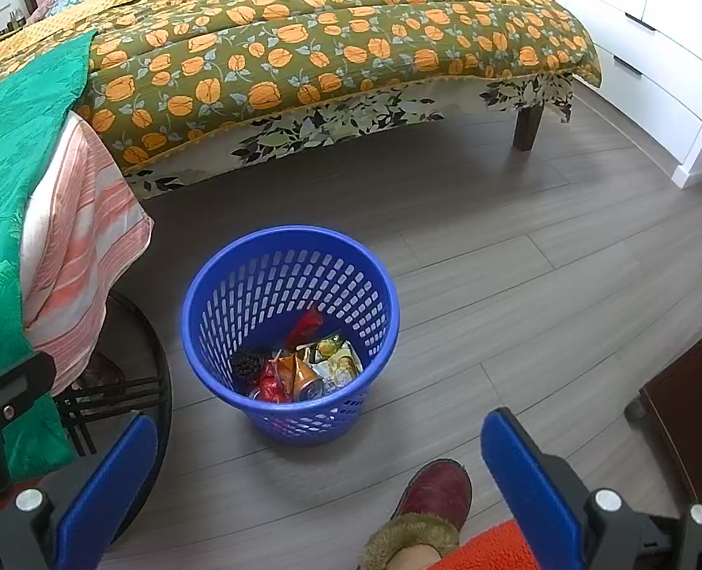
Depth to the spot at (519, 450), please. A rough figure will do. Don't use digits.
Answer:
Nine centimetres.
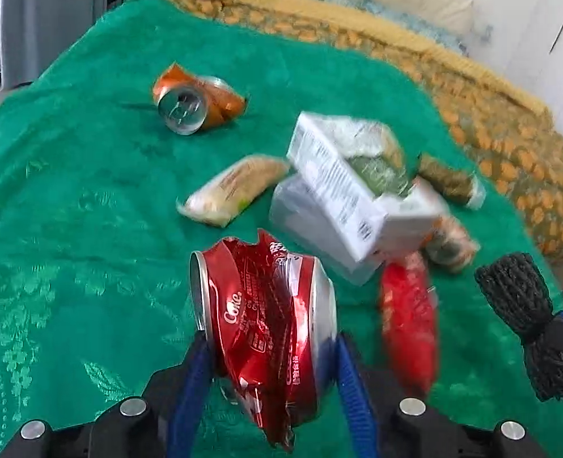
Depth to the spot at (447, 29), please. A rough figure will do. Don't use digits.
Answer:
One hundred ninety-six centimetres.
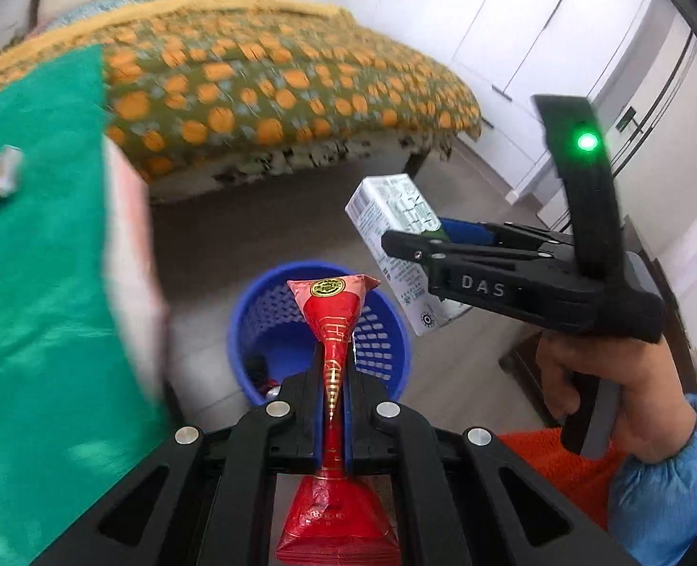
Depth to the spot at (405, 184), please. A rough figure will do. Don't use digits.
Answer:
Twenty-one centimetres.
